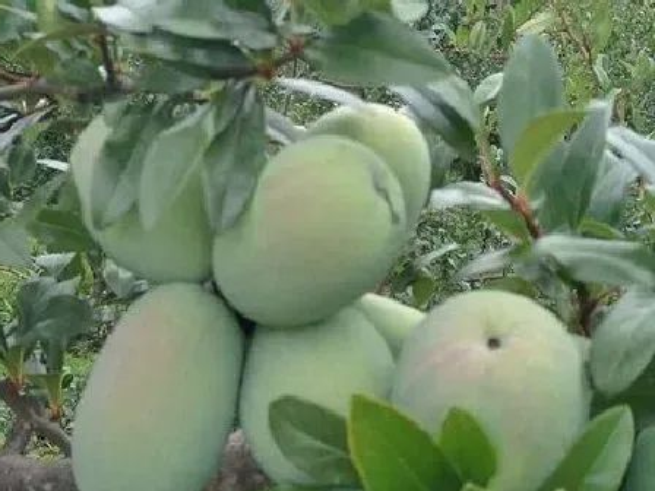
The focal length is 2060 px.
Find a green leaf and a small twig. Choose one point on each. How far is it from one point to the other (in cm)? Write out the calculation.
Green leaf: at (236, 162), depth ~ 64.4 cm
Small twig: at (19, 405), depth ~ 85.1 cm
Difference in the image plane ~ 12.5 cm
Depth difference = 85.1 - 64.4 = 20.7 cm
Total distance = sqrt(difference in the image plane**2 + depth difference**2) = sqrt(12.5**2 + 20.7**2) = 24.2 cm
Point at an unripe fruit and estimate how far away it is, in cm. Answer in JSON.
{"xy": [160, 405], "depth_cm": 64.9}
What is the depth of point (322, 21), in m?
0.650
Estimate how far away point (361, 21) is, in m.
0.646
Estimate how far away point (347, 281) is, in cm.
64.0
